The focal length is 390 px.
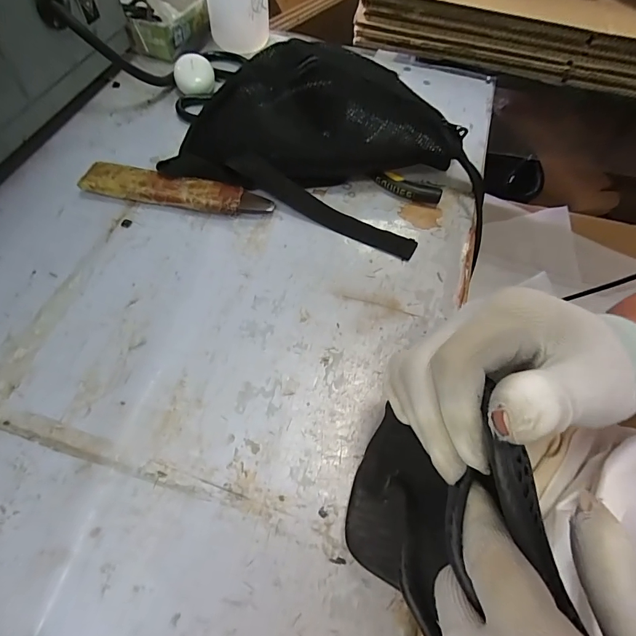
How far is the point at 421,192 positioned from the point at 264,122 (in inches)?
6.85

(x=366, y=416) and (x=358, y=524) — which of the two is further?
(x=366, y=416)

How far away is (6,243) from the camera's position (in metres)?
0.350

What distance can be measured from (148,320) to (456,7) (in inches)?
20.87

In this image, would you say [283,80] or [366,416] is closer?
[366,416]

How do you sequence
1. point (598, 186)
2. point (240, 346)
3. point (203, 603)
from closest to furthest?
point (203, 603) → point (240, 346) → point (598, 186)

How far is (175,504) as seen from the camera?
0.257m

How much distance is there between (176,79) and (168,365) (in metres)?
0.375

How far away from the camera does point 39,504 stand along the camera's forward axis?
25.3 centimetres

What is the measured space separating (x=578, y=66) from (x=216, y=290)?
0.550 meters

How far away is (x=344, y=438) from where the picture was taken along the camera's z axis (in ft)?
0.933

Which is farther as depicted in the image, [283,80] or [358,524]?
[283,80]

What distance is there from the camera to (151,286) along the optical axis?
0.341 metres

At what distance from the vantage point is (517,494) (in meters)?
0.151

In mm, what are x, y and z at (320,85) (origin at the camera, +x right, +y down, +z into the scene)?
(2, -225, 376)

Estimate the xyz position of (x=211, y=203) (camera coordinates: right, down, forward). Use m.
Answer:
(-0.103, -0.110, 0.374)

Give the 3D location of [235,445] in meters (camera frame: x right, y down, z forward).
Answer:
(-0.059, 0.091, 0.278)

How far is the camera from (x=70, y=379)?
0.295 m

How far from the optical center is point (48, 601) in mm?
227

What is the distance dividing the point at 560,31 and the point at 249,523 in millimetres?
643

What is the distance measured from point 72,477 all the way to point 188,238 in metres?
0.217

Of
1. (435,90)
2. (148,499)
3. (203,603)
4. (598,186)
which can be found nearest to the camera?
(203,603)

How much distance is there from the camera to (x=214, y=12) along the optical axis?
50.5 centimetres
